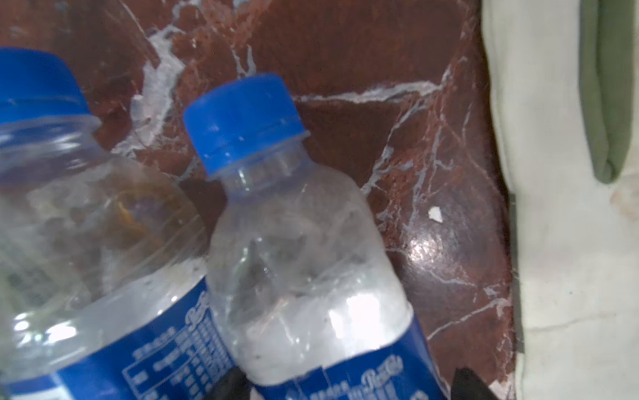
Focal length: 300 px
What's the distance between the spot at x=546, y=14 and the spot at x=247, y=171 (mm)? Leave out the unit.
101
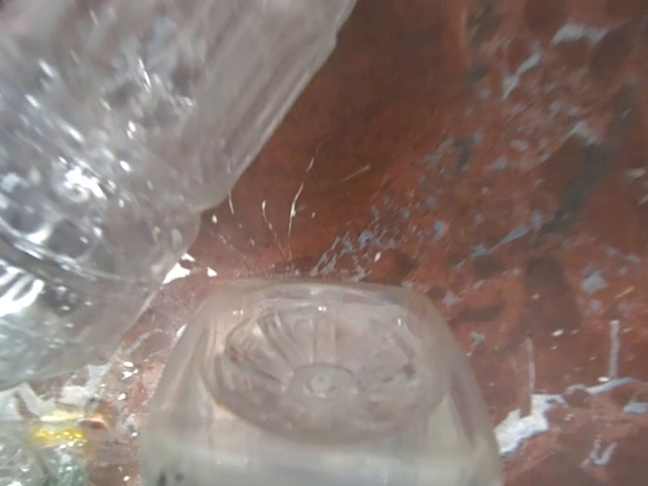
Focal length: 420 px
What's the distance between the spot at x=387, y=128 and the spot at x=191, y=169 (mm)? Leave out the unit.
69
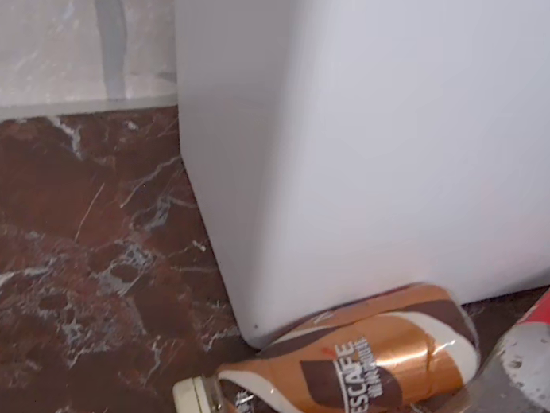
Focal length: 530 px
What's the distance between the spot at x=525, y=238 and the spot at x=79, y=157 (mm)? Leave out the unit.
325
